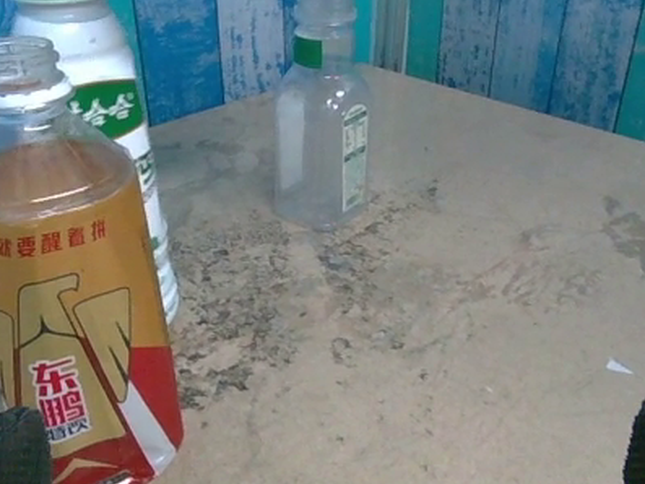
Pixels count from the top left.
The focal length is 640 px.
what depth is the amber bottle at (56,299) at
A) 0.55 metres B) 0.88 metres C) 0.21 metres D) 0.34 metres

C

The surface at (111,65) nearer to the lens than the small white scrap at (618,366)?
A) Yes B) No

A

Along the viewing direction, how far away is the surface at (515,236)?
A) 0.46 metres B) 0.97 metres C) 0.22 metres

A

